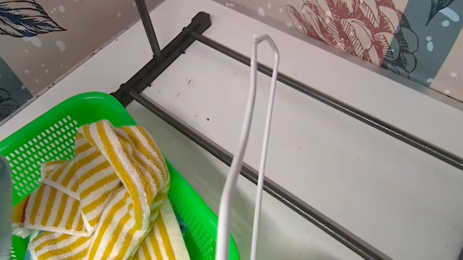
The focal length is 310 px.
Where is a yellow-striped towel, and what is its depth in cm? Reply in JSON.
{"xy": [108, 250], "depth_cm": 35.9}
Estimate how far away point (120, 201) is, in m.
0.355
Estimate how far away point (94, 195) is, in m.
0.360
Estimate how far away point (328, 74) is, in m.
0.577
